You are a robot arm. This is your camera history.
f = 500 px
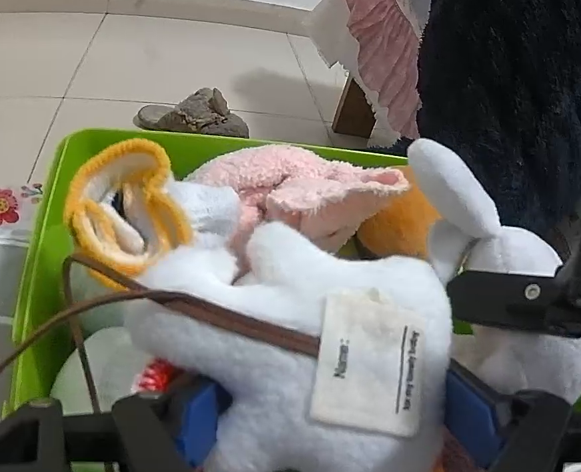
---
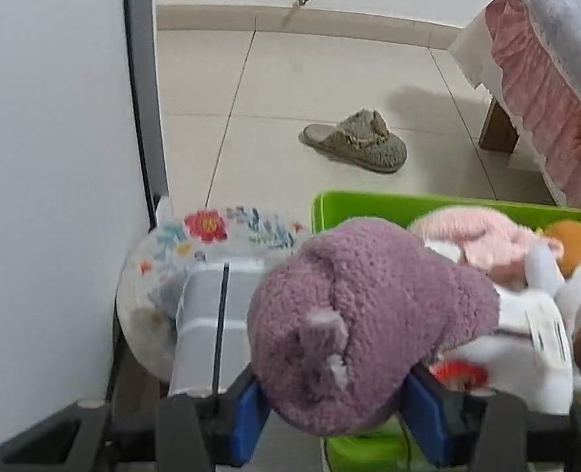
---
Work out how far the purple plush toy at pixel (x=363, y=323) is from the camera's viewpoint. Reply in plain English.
It's roughly 11.8 cm from the lens.

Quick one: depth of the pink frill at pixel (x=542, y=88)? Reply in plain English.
Estimated at 80.4 cm.

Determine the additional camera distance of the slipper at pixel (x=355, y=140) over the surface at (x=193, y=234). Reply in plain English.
The gap is 47.5 cm.

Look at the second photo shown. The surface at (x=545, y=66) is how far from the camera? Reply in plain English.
Close to 79.4 cm.

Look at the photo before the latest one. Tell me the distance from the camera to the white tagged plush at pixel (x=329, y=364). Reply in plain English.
12.5 cm or so.

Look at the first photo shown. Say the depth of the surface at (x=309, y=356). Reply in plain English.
About 12.6 cm from the camera.

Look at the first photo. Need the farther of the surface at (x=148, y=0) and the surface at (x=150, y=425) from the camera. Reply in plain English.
The surface at (x=148, y=0), by depth.

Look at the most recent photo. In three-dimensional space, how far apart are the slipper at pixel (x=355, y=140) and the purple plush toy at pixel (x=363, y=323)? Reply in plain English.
About 98.8 cm apart.

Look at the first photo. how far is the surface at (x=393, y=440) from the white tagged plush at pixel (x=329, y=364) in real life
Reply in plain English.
roughly 2.7 cm

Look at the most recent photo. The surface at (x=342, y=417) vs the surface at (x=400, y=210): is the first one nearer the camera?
yes

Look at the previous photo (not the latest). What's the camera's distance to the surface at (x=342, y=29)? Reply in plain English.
The camera is 86.7 cm from the surface at (x=342, y=29).

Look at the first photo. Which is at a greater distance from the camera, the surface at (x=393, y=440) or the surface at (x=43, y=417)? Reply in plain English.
The surface at (x=393, y=440) sits farther back.

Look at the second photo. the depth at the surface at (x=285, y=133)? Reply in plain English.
112.6 cm from the camera.

